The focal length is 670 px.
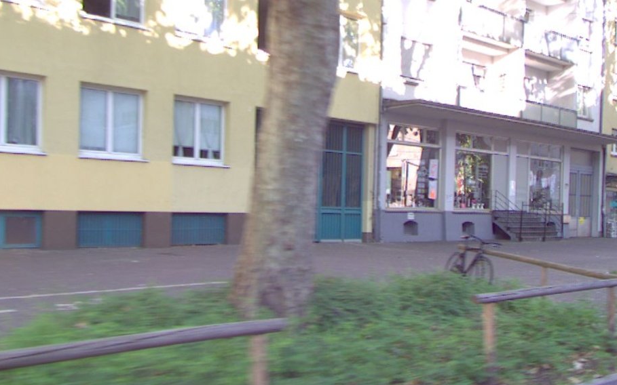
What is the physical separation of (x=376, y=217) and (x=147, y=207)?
8.70 metres

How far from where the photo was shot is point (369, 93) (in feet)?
74.5

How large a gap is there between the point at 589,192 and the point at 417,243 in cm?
1427

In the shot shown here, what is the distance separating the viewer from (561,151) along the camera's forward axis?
3119 centimetres

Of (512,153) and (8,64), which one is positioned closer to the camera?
(8,64)

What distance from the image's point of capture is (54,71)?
52.1ft

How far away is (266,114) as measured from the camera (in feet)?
23.2

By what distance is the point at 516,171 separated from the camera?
28323 mm

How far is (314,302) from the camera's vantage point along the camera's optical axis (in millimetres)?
6989

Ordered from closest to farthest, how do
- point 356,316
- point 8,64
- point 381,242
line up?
point 356,316 → point 8,64 → point 381,242

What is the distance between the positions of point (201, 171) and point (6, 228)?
5.25 m

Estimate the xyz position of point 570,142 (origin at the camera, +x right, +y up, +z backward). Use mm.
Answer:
(11936, 2202, -31065)

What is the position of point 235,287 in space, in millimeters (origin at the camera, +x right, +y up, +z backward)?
(-763, -968, -7047)

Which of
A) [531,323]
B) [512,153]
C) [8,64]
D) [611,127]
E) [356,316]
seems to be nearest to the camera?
[356,316]

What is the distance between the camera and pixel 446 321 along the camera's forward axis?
8.00 meters

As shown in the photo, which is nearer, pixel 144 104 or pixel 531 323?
pixel 531 323

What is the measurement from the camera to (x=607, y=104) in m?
33.8

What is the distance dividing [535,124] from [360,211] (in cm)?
934

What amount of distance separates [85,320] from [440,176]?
20.8 m

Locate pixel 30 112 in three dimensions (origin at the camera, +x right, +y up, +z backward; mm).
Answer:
(-6588, 1825, -15874)

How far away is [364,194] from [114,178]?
9.22 metres

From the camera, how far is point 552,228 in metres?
27.8

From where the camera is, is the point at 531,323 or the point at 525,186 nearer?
the point at 531,323
